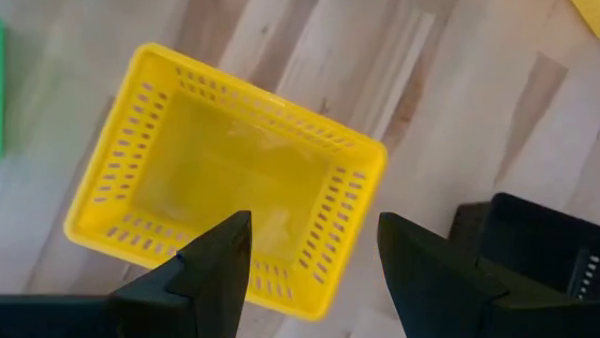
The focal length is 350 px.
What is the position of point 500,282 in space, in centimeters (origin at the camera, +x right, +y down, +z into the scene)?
(3.7, 2.1, 6.5)

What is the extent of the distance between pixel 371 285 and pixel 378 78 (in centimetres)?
16.0

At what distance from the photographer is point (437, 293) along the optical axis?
2.95 inches

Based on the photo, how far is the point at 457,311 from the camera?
68 mm

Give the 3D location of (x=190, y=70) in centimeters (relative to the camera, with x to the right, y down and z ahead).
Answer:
(-6.1, -5.5, 19.2)

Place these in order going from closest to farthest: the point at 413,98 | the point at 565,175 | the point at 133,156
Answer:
1. the point at 133,156
2. the point at 413,98
3. the point at 565,175

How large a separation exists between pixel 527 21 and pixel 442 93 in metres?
0.096

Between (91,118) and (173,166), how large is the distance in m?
0.063

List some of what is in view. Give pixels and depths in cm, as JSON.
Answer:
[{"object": "yellow basket", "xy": [229, 176], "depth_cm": 24.6}]

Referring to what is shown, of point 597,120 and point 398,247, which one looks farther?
point 597,120

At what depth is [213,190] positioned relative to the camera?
245 mm

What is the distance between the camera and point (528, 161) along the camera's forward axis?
0.293 m

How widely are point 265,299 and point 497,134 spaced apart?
22.6 cm

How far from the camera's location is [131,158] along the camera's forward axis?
214mm

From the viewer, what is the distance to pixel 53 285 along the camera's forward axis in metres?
0.231

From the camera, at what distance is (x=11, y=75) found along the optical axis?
21.9 centimetres

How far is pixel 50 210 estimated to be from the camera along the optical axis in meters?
0.228

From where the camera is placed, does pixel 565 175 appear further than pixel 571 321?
Yes
